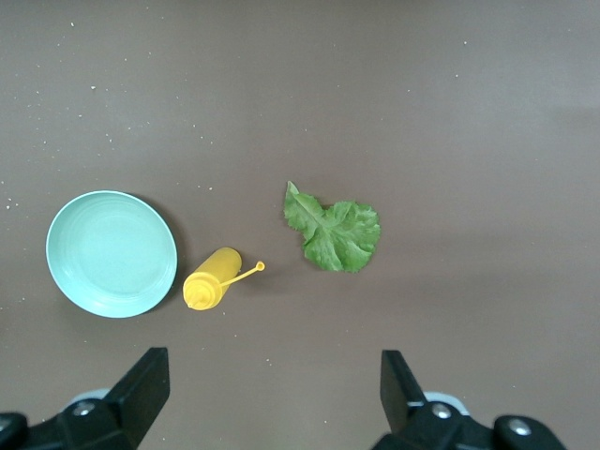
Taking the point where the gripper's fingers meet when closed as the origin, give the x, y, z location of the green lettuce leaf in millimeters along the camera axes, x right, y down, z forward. (69, -49, 392)
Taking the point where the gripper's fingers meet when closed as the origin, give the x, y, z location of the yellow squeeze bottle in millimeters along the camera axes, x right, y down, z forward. (-100, 9, 258)
